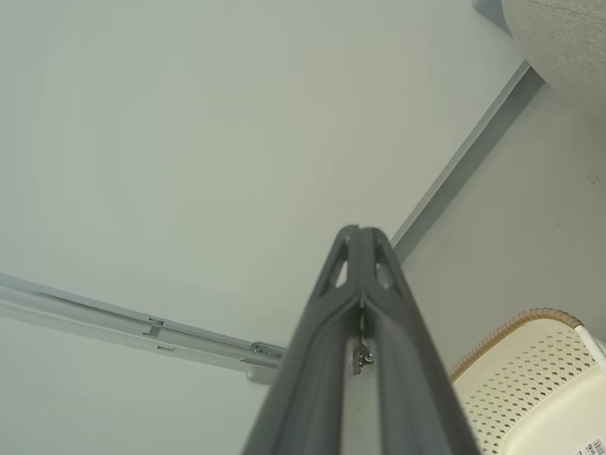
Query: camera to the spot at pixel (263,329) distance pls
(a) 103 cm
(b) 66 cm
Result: a
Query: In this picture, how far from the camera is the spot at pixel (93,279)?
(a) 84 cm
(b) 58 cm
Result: a
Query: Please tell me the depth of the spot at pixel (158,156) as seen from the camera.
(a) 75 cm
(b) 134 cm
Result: a
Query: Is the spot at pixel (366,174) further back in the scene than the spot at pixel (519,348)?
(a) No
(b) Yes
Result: b
